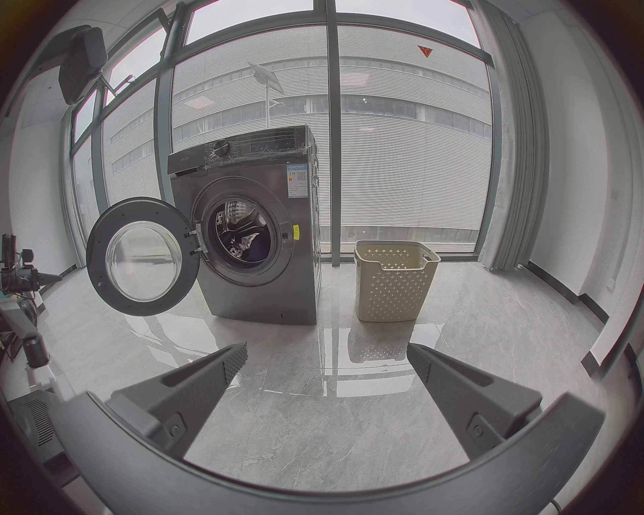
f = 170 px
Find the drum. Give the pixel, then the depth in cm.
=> (x=243, y=237), 68 cm
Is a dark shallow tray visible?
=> nope
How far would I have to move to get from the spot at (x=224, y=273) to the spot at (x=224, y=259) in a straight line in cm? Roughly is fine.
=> 7 cm
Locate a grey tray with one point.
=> I can't see the grey tray here.
